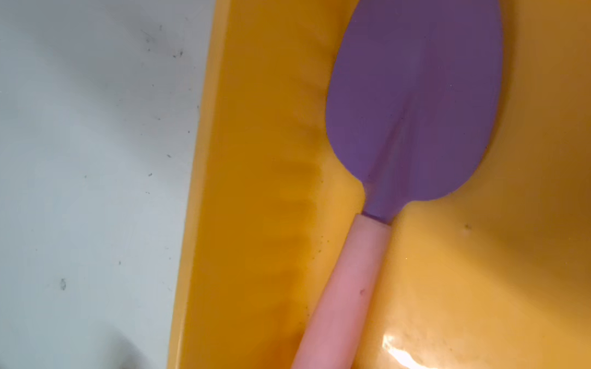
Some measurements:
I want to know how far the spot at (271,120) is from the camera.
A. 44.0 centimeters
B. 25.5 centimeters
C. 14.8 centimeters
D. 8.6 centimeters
C
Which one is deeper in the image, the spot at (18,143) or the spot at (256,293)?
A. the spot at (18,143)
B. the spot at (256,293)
A
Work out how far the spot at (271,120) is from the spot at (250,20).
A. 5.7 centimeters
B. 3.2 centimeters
B
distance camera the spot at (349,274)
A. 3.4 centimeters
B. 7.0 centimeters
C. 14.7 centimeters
C
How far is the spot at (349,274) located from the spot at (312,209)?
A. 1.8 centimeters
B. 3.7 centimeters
B
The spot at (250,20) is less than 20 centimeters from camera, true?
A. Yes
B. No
A
